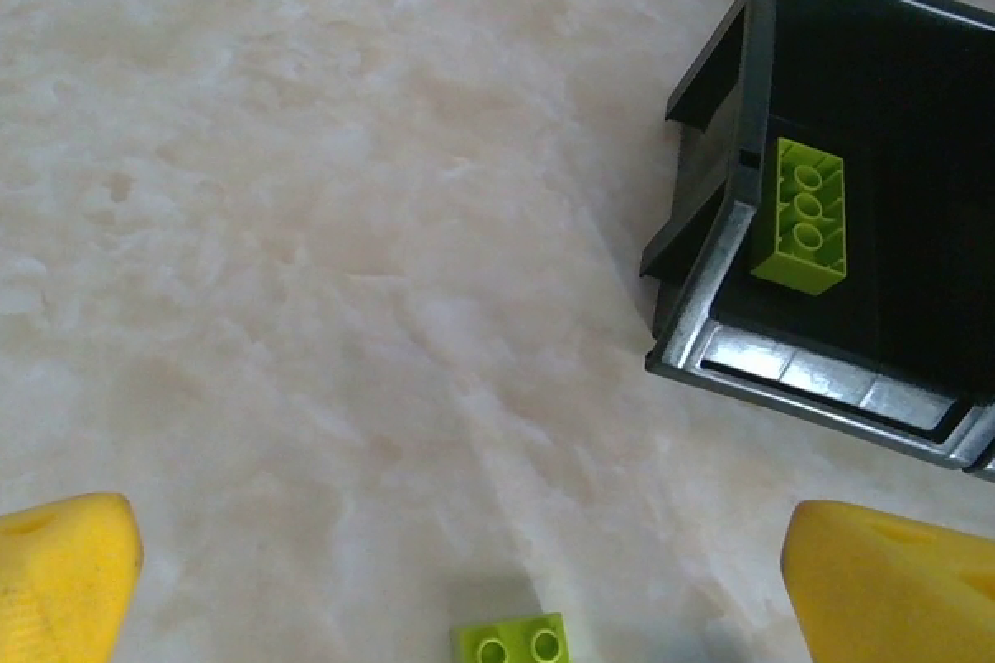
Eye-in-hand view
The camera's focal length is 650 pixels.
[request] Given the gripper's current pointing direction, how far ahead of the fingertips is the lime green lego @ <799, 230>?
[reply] Still 0.187 metres.
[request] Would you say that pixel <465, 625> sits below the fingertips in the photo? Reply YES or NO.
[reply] YES.
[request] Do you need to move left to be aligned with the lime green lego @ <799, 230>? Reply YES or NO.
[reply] NO
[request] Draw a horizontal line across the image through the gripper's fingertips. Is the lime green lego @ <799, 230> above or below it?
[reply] In the image, the lime green lego @ <799, 230> is above the gripper's fingertips.
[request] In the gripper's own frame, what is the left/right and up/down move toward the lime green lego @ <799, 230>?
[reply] Move 0.142 metres right and 0.023 metres down.
